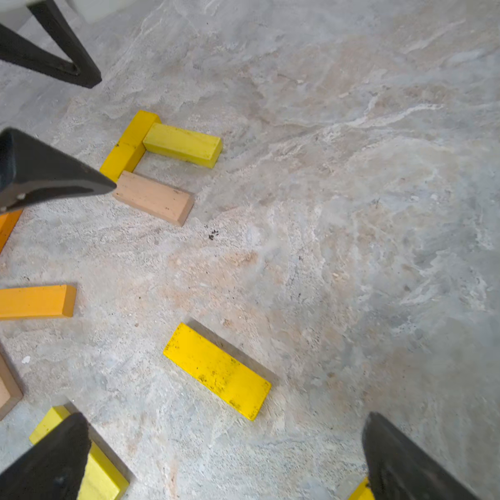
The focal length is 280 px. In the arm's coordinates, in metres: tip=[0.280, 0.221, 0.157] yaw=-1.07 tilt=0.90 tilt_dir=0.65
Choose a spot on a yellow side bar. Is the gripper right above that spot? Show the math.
Yellow side bar: pixel (34, 301)
Going straight down, the gripper lands at: (253, 411)
Offset right in the image: about -0.221 m
Offset up in the image: about 0.092 m
Image right, in the arm's axes = (cos(yaw), sin(yaw)) = (cos(-1.07), sin(-1.07)) = (0.480, -0.877)
Image up, in the arm's axes = (-sin(yaw), cos(yaw)) = (0.877, 0.480)
Move = offset right * image right + offset up * image up = -0.221 * (0.480, -0.877) + 0.092 * (0.877, 0.480) = (-0.025, 0.238) m
Target = tip + move = (0.280, 0.221) + (-0.025, 0.238) = (0.255, 0.459) m
Distance to move = sqrt((-0.025)^2 + 0.238^2) = 0.239 m
Lined up (within 0.02 m)? 0.239 >= 0.02, so no
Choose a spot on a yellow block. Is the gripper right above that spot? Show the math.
Yellow block: pixel (231, 381)
Going straight down, the gripper lands at: (253, 411)
Offset right in the image: about -0.017 m
Offset up in the image: about 0.021 m
Image right, in the arm's axes = (cos(yaw), sin(yaw)) = (cos(-1.07), sin(-1.07)) = (0.480, -0.877)
Image up, in the arm's axes = (-sin(yaw), cos(yaw)) = (0.877, 0.480)
Move = offset right * image right + offset up * image up = -0.017 * (0.480, -0.877) + 0.021 * (0.877, 0.480) = (0.010, 0.025) m
Target = tip + move = (0.280, 0.221) + (0.010, 0.025) = (0.290, 0.246) m
Distance to move = sqrt(0.010^2 + 0.025^2) = 0.027 m
Lined up (within 0.02 m)? 0.027 >= 0.02, so no
